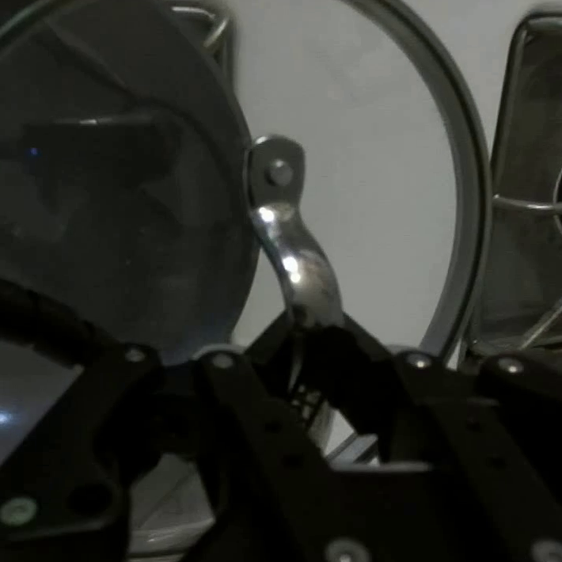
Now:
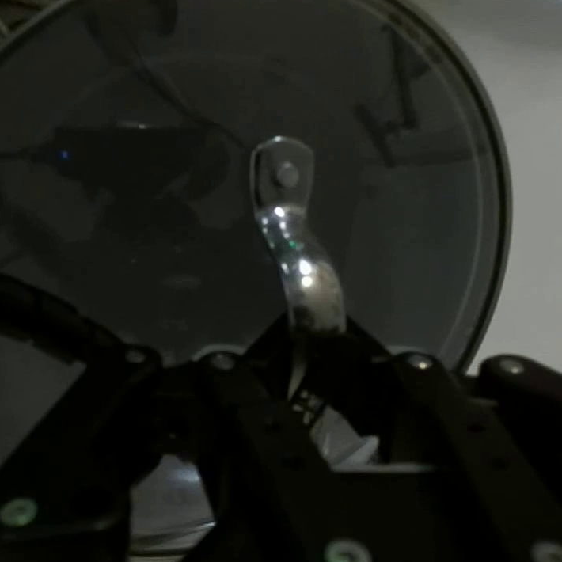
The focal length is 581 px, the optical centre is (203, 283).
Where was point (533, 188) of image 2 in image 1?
[349, 91]
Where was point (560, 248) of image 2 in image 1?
[393, 144]
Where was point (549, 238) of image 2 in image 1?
[379, 136]
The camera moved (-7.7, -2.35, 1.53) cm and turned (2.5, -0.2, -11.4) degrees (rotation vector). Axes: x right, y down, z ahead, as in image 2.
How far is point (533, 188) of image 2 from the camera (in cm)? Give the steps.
Match in image 1: (349, 91)
Lens distortion: small
Without the rotation = (349, 91) rotated by (-2.5, 0.2, 11.4) degrees = (382, 151)
Shift in x = 382 − 533 = -151 px
Pixels from centre = 382 − 203 = 179 px
Depth = (focal length × move right − pixels from centre × move ahead) / shift = (581 × (-7.7) − 179 × 1.53) / (-151) = (-4473.7 − 273.87) / (-151) = -4747.57 / (-151) = 31.4 cm
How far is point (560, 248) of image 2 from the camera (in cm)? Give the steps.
Match in image 1: (393, 144)
Lens distortion: small
Without the rotation = (393, 144) rotated by (-2.5, 0.2, 11.4) degrees = (415, 210)
Shift in x = 415 − 560 = -145 px
Pixels from centre = 415 − 203 = 212 px
Depth = (focal length × move right − pixels from centre × move ahead) / shift = (581 × (-7.7) − 212 × 1.53) / (-145) = (-4473.7 − 324.36) / (-145) = -4798.06 / (-145) = 33.1 cm
